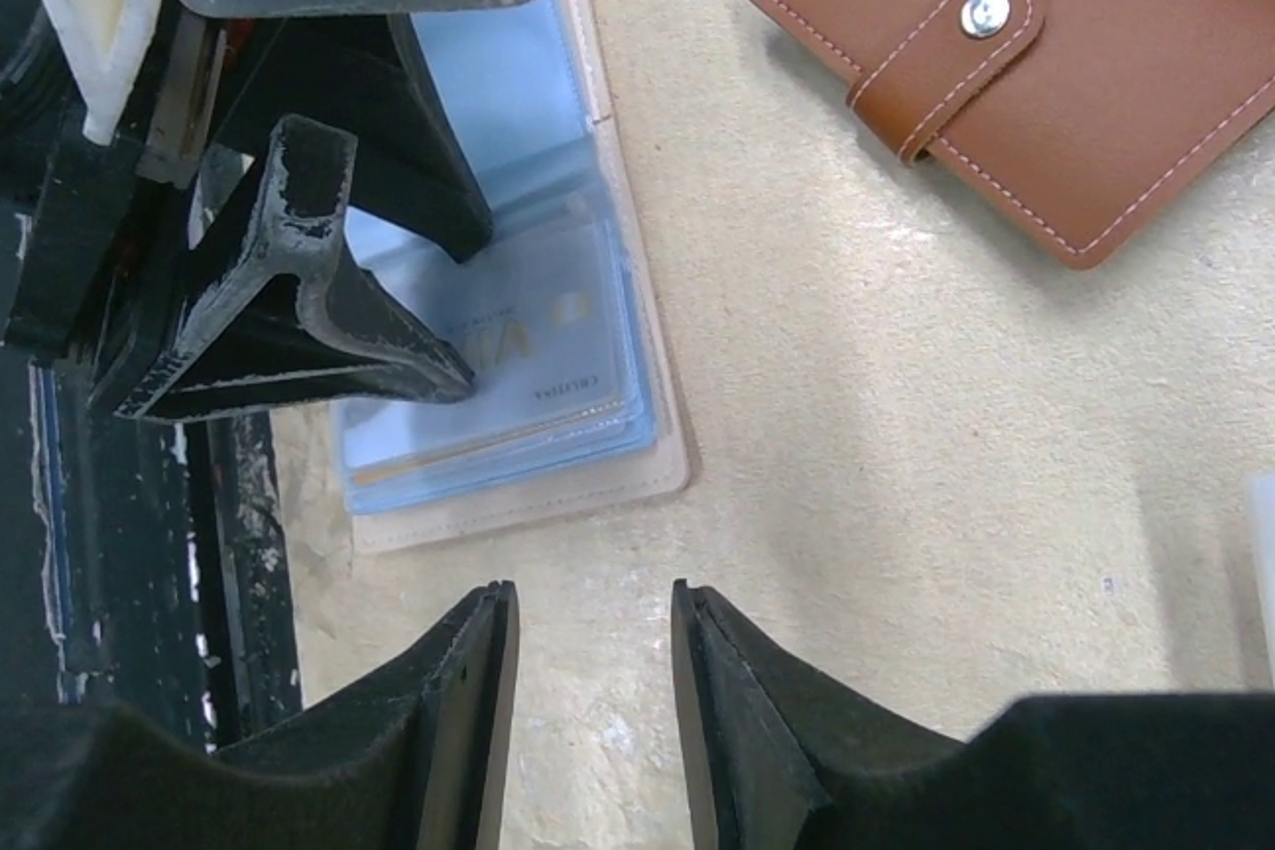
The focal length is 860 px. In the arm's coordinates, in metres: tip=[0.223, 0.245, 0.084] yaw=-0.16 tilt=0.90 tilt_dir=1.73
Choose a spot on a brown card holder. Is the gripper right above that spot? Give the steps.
Brown card holder: pixel (1057, 60)
Where the gripper would land: (707, 525)
Gap right in the image ≈ 0.079 m
Gap up in the image ≈ 0.099 m
Image right, in the arm's axes = (cos(yaw), sin(yaw)) = (cos(-0.16), sin(-0.16)) = (0.987, -0.159)
Image up, in the arm's axes = (-sin(yaw), cos(yaw)) = (0.159, 0.987)
Move = gap right × image right + gap up × image up = 0.079 × (0.987, -0.159) + 0.099 × (0.159, 0.987) = (0.094, 0.085) m
New position = tip + move = (0.223, 0.245) + (0.094, 0.085) = (0.317, 0.330) m
Length of the move = √(0.094² + 0.085²) = 0.127 m
Lined up (within 0.02 m)? 0.127 ≥ 0.02, so no
